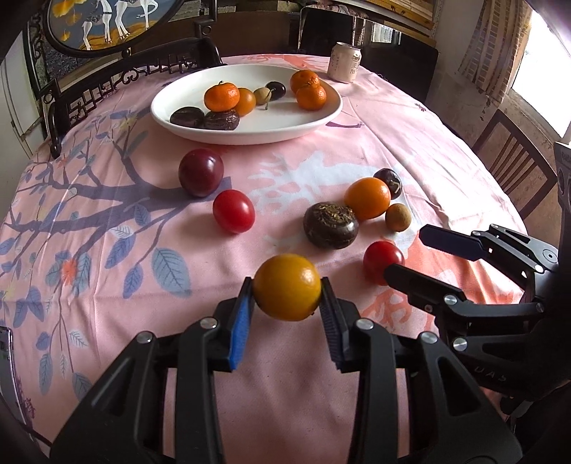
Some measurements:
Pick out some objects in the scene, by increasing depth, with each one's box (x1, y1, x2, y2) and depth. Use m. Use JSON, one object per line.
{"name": "red cherry tomato", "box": [363, 241, 404, 286], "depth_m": 0.138}
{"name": "red cherry tomato", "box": [213, 190, 255, 233], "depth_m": 0.148}
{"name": "white oval plate", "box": [151, 64, 342, 145], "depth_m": 0.251}
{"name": "beverage can", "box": [327, 42, 362, 83], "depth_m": 0.351}

